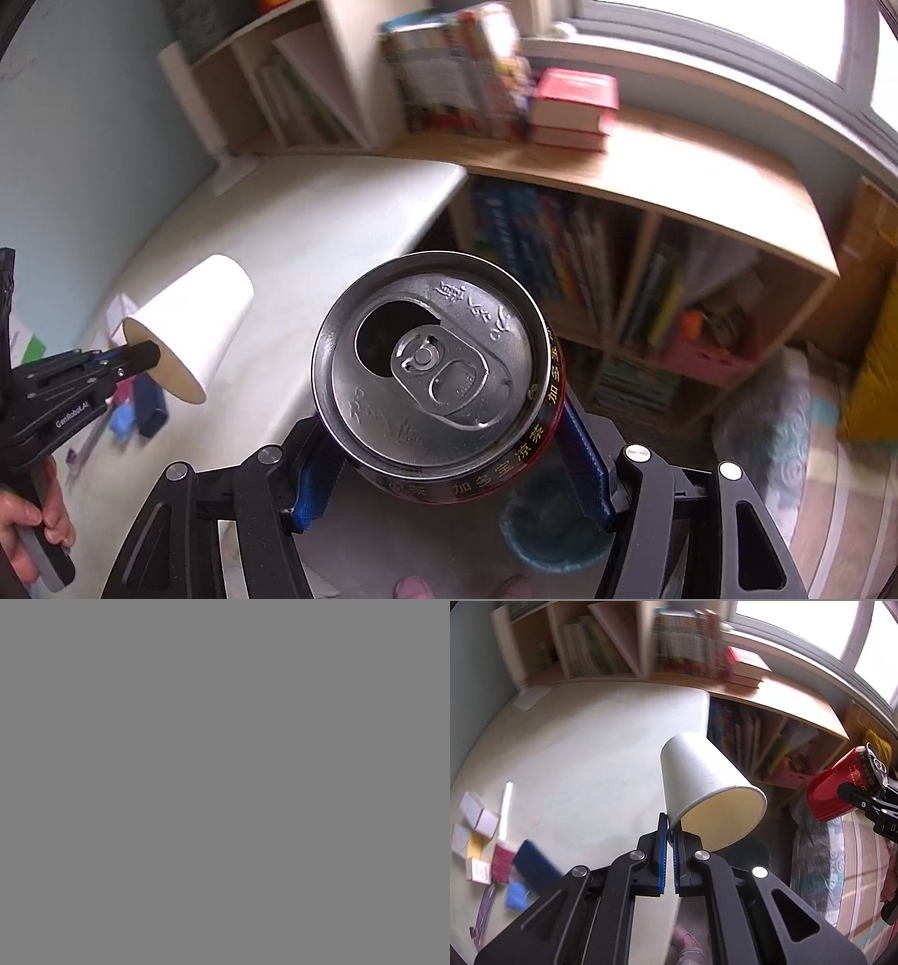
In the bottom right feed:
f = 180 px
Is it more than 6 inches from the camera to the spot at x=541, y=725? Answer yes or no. yes
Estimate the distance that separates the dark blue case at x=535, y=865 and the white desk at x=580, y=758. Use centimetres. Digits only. 19.1
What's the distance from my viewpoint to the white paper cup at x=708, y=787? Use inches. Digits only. 4.1
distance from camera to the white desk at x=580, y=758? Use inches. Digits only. 11.3
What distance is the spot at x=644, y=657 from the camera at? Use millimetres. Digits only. 365
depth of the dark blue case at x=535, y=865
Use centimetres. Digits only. 17.4
